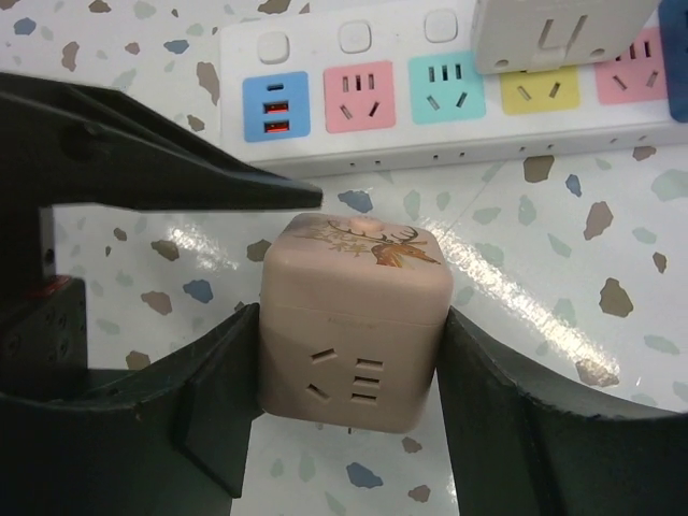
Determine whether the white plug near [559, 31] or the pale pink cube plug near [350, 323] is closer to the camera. pale pink cube plug
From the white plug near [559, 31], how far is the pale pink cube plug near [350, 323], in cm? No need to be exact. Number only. 14
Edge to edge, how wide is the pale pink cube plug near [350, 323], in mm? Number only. 53
